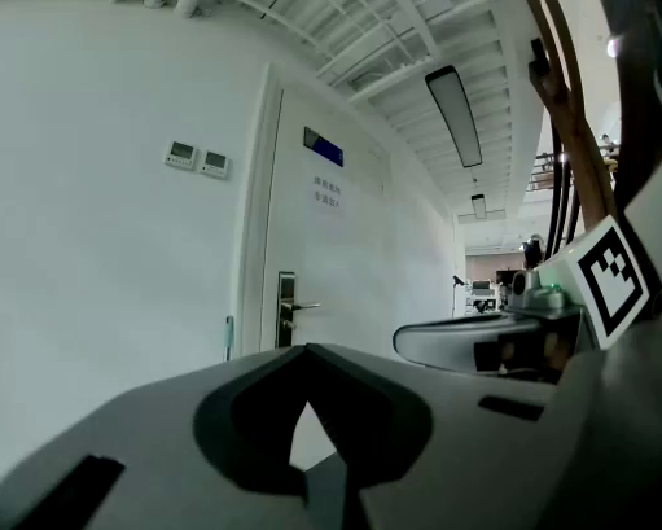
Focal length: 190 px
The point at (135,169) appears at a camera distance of 34.3 cm.
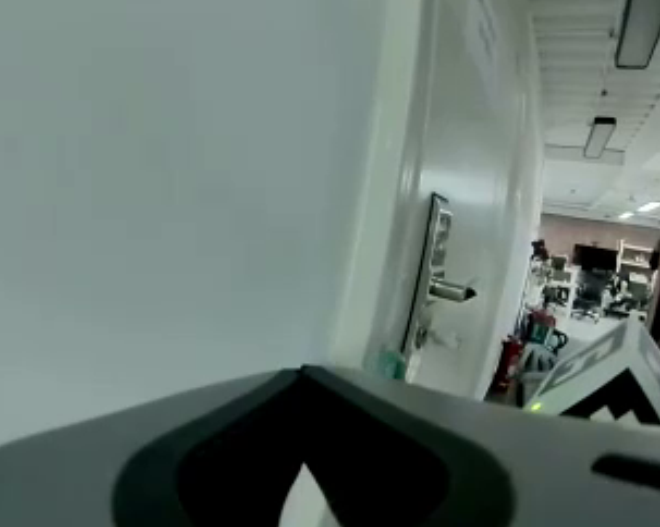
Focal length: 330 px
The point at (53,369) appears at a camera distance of 12.1 cm.
